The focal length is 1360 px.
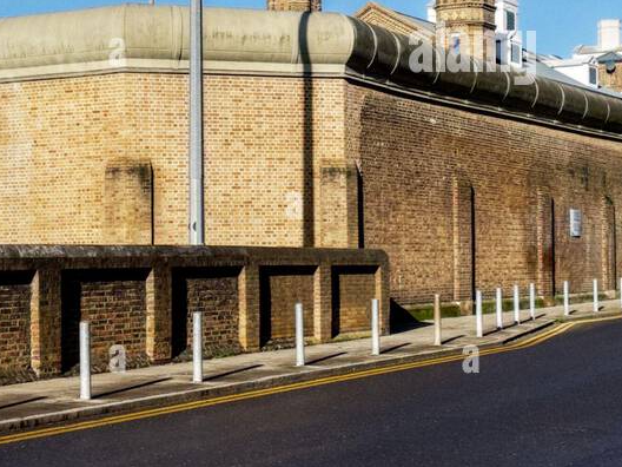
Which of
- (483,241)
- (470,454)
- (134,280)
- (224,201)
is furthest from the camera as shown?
(483,241)

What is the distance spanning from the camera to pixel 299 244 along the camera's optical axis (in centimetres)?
3195

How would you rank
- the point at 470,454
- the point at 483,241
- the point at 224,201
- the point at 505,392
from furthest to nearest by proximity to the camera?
1. the point at 483,241
2. the point at 224,201
3. the point at 505,392
4. the point at 470,454

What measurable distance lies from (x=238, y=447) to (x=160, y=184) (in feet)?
60.7

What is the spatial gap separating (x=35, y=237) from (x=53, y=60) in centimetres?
414

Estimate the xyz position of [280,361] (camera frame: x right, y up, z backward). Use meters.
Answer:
(-0.47, -2.06, -22.60)

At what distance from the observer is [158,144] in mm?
31778

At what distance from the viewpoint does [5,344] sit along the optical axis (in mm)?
19089

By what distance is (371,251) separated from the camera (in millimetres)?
28358

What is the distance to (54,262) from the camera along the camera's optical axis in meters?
19.8

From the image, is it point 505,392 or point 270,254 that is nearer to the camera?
point 505,392

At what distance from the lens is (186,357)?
2276 centimetres

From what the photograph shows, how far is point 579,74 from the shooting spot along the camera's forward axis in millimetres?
75322

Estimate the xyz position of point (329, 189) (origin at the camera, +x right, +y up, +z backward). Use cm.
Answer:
(43, 103, -3196)

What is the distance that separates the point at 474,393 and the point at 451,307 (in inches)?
745

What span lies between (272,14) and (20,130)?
6.55 meters

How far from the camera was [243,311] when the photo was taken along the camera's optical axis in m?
24.1

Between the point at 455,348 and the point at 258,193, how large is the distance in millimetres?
8455

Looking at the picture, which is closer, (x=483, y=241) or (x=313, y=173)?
(x=313, y=173)

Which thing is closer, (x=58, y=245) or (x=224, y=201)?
(x=58, y=245)

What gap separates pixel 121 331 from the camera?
21.4m

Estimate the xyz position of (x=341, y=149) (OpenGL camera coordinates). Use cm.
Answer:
(71, 200, -3244)

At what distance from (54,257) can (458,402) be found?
6300 millimetres
